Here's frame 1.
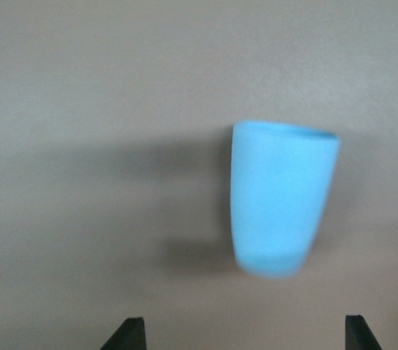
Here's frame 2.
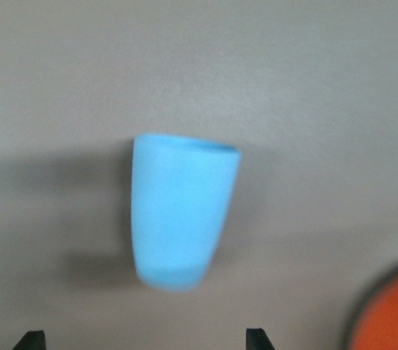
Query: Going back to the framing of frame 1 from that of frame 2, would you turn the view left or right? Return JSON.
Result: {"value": "left"}
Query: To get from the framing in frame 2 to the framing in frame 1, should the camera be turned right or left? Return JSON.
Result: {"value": "left"}
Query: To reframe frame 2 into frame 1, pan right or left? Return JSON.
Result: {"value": "left"}
